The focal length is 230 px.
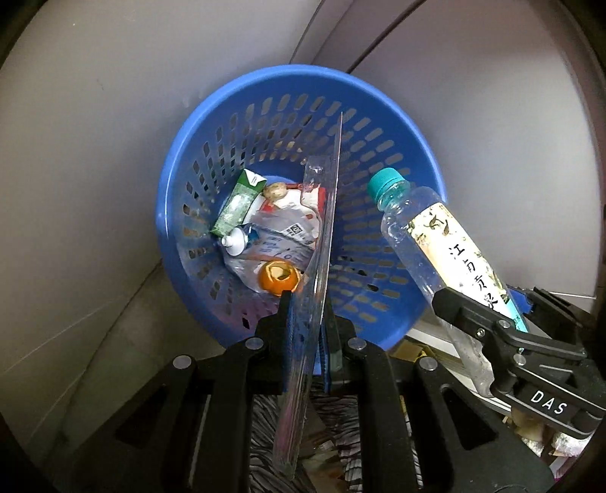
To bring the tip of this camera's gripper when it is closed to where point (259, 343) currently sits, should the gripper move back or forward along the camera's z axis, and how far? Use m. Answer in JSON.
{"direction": "back", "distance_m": 0.050}

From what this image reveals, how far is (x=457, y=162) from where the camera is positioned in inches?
8.09

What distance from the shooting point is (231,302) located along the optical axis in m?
0.203

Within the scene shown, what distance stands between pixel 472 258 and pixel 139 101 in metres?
0.215

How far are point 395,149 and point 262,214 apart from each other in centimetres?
19.1

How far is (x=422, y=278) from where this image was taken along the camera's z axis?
13.9 cm

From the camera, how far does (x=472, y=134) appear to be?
0.542ft

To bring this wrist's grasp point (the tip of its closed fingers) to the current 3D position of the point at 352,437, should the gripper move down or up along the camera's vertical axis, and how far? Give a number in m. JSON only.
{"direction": "down", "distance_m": 0.308}

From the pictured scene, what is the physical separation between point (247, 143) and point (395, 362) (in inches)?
10.09

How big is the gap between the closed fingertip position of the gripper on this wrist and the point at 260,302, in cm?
17.0

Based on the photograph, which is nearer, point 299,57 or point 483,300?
point 483,300

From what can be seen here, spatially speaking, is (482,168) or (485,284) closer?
(485,284)

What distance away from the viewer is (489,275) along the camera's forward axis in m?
0.107

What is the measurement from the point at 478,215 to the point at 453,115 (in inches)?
5.24

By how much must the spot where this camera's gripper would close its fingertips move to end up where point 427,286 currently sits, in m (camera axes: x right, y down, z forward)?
(0.081, -0.005, 0.005)

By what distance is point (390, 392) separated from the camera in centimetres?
5.7

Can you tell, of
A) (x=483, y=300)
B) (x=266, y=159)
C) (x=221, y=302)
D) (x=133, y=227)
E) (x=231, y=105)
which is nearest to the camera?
(x=483, y=300)

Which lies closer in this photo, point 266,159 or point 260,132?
point 260,132

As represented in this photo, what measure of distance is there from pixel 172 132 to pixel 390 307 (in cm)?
24.9

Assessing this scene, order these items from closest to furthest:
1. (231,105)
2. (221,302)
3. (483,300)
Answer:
(483,300)
(231,105)
(221,302)

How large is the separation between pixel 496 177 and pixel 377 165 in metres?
0.143

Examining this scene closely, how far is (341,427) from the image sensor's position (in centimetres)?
33.8

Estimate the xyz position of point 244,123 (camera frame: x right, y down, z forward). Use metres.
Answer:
(-0.056, -0.112, 0.199)

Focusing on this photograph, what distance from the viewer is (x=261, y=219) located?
31.5cm

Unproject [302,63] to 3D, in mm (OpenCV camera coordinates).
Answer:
(-1, -207, 218)

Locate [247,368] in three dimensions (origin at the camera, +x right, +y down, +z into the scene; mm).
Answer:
(-19, 43, 70)

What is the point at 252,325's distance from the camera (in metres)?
0.186
